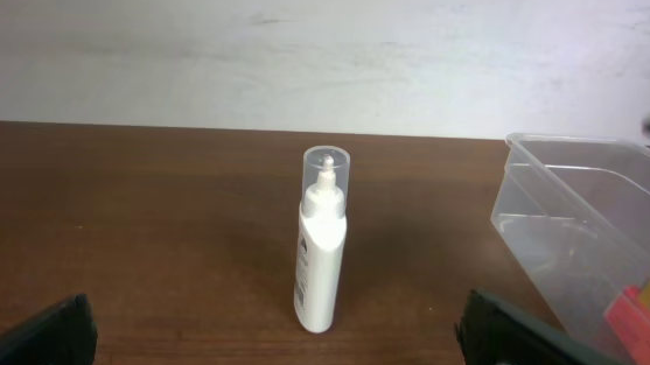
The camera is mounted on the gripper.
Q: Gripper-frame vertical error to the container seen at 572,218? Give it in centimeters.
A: down: 8.3 cm
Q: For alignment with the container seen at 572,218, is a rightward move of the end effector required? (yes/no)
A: yes
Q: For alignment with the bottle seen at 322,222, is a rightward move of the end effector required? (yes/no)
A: yes
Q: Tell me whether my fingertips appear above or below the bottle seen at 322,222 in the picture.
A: below
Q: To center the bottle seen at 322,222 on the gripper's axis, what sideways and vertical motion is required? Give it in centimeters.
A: right: 2.7 cm / down: 6.1 cm
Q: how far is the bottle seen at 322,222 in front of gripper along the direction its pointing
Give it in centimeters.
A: 13.7 cm
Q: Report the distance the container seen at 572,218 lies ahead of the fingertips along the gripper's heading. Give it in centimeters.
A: 17.6 cm
